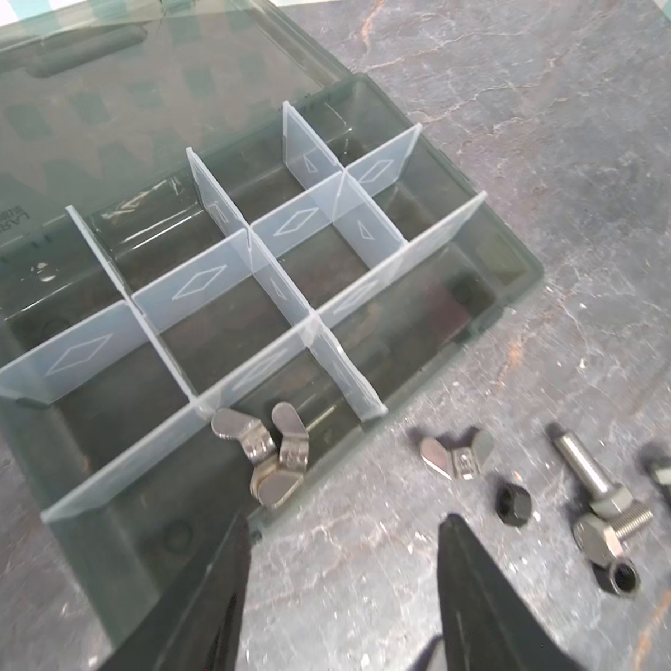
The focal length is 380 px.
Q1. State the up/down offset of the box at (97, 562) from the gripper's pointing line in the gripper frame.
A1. down: 8.2 cm

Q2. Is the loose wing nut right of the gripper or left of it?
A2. right

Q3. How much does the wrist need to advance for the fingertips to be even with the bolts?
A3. roughly 11.5 cm

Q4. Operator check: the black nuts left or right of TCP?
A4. right

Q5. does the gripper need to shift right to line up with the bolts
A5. yes

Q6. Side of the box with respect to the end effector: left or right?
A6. left

